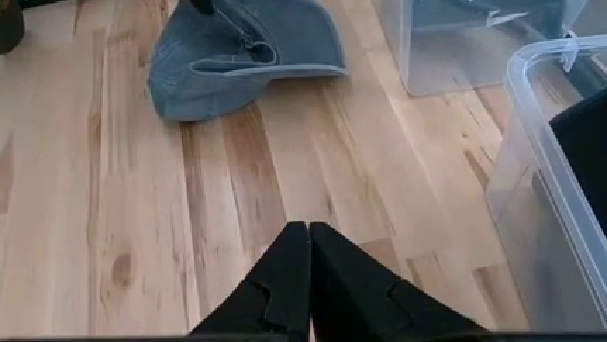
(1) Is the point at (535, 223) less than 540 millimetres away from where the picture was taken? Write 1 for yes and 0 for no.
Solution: 1
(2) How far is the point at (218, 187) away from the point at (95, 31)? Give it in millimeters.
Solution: About 322 millimetres
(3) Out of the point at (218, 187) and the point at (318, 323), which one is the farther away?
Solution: The point at (218, 187)
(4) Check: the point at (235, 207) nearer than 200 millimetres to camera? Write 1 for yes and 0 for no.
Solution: 0
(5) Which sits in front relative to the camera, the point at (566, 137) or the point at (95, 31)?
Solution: The point at (566, 137)
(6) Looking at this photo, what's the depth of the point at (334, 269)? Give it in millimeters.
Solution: About 80 millimetres
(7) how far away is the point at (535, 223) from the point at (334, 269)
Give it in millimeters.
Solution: About 279 millimetres
